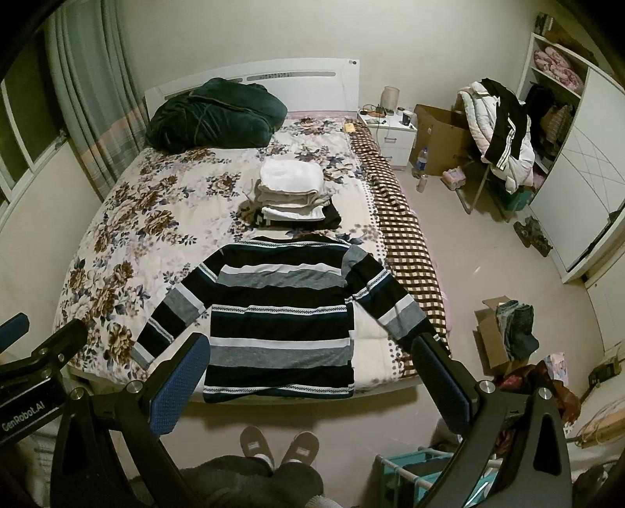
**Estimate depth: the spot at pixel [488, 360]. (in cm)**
105.8 cm.

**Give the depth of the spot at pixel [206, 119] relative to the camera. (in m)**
1.196 m.

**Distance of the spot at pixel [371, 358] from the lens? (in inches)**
26.4 in.

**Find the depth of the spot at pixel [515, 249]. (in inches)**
61.1 in.

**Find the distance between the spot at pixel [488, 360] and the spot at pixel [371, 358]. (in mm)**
1003 mm.

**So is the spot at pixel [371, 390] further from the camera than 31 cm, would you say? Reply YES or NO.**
YES.

